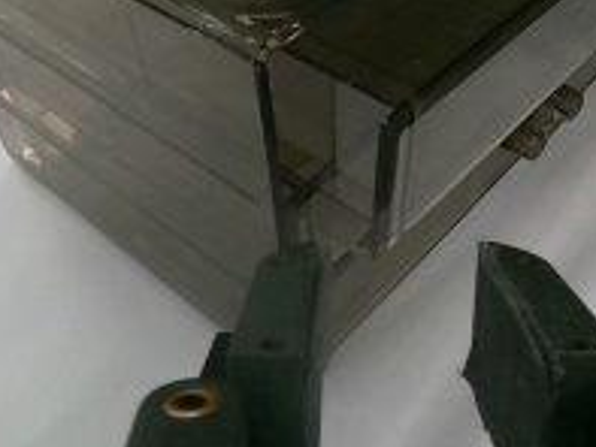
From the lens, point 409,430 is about 0.16 m away.
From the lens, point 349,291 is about 0.16 m away.
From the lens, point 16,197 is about 0.22 m away.
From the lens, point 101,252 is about 0.21 m away.
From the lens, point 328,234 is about 0.13 m away.
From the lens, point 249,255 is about 0.14 m away.
